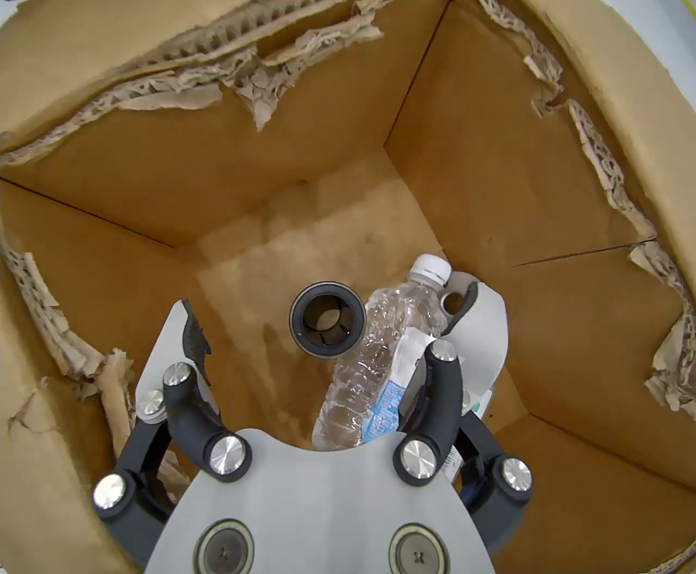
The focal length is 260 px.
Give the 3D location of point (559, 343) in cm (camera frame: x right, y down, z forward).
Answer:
(15.7, 4.3, 17.1)

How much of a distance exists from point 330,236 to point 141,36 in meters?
0.174

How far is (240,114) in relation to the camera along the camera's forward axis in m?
0.136

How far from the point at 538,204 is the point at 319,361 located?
20.0 cm

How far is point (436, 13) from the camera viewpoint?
127 mm

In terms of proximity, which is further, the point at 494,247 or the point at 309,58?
the point at 494,247

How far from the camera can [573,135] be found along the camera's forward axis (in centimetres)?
10.6

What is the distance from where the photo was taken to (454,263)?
0.245m

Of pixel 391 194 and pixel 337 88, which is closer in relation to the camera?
pixel 337 88

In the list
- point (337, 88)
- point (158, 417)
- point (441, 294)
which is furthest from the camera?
point (441, 294)

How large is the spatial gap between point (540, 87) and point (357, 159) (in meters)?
0.157

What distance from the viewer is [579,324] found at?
0.490 ft

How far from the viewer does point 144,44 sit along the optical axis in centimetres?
9.6

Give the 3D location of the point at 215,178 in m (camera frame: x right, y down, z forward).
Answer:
(-0.080, -0.069, 0.176)

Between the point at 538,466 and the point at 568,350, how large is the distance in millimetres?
98

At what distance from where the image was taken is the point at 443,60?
0.144m

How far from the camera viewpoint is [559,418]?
20.1 cm

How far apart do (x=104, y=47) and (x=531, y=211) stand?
22.2 centimetres

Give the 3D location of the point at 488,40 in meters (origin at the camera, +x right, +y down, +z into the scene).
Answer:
(0.077, -0.118, 0.116)

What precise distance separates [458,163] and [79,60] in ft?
0.686

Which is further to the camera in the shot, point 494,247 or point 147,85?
point 494,247

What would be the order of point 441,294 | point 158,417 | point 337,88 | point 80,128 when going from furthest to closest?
1. point 441,294
2. point 337,88
3. point 80,128
4. point 158,417

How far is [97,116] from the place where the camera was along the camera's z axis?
101 mm
